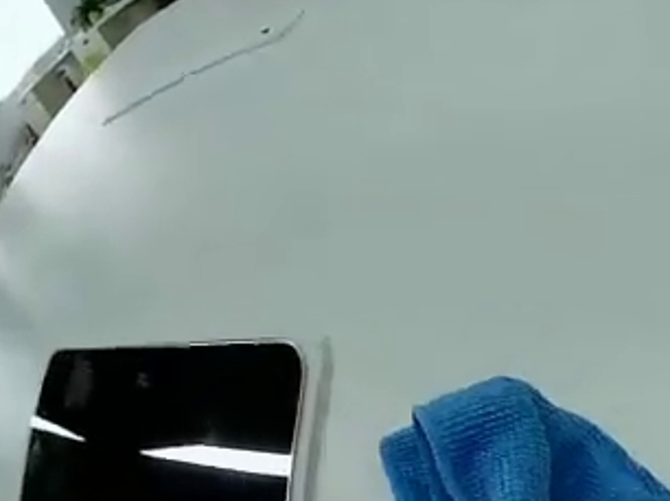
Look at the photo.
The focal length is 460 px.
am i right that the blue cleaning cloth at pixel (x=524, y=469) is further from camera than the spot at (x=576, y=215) no
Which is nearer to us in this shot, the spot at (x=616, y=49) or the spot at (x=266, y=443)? The spot at (x=266, y=443), it seems.
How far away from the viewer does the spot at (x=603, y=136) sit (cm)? Close to 17.6 cm.
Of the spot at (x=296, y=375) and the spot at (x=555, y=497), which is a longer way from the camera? The spot at (x=296, y=375) is farther.
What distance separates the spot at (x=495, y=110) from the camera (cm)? Approximately 21.4 cm.
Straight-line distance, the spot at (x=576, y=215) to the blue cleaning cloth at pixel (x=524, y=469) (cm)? They're about 10.8 cm apart.
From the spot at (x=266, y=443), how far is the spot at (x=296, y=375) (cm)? Around 2.7 cm, point to point.
